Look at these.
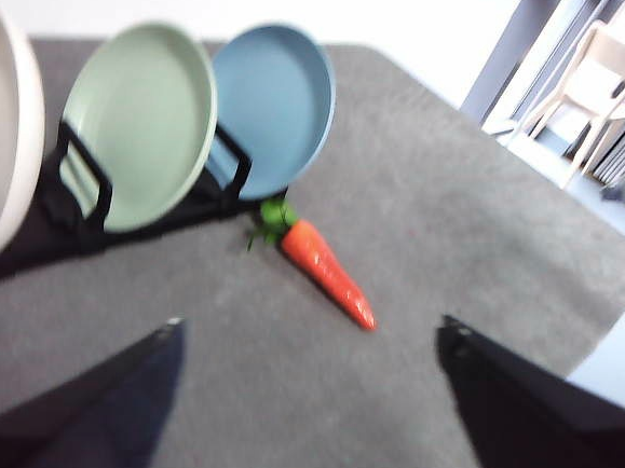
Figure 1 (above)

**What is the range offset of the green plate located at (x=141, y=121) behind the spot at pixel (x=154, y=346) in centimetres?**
38.7

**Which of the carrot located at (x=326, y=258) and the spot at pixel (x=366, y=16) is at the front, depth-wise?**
carrot located at (x=326, y=258)

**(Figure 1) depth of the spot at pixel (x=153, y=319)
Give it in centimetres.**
43.5

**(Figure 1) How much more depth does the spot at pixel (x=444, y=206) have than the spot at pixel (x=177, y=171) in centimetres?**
28.5

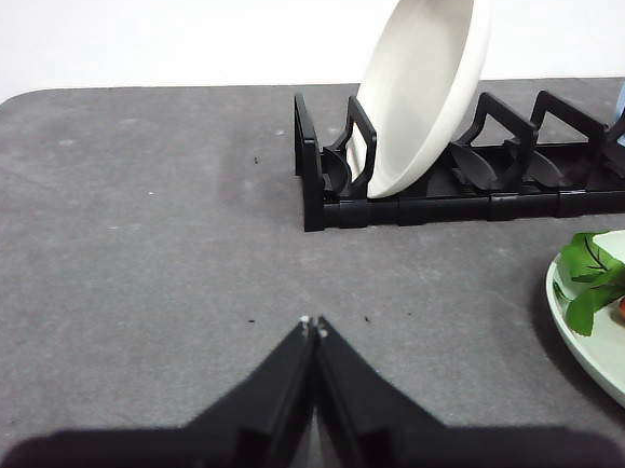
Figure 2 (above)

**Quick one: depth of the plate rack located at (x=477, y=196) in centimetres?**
41.2

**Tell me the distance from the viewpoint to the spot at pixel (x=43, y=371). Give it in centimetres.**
27.5

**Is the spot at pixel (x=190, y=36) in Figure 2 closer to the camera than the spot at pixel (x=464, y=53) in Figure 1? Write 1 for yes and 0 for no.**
1

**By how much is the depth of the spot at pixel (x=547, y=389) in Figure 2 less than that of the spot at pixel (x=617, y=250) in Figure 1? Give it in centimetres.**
56.9

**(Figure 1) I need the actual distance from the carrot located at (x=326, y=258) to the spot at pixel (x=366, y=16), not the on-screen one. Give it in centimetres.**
80.5

